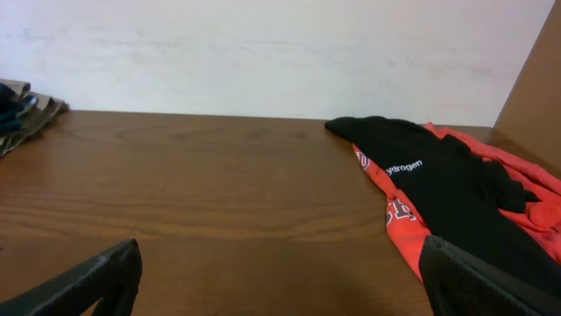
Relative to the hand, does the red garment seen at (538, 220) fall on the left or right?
Right.
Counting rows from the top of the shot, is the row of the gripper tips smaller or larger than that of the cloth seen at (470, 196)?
Larger.
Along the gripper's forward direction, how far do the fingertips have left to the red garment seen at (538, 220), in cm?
Roughly 21.5 centimetres.
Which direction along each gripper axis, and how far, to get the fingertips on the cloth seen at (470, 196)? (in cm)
Right 24.8 centimetres, down 12.7 centimetres, forward 24.1 centimetres.
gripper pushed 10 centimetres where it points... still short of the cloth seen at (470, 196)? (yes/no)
Yes.
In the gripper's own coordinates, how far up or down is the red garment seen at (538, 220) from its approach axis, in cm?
Down 14.5 centimetres.
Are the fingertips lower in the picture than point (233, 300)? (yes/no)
No.
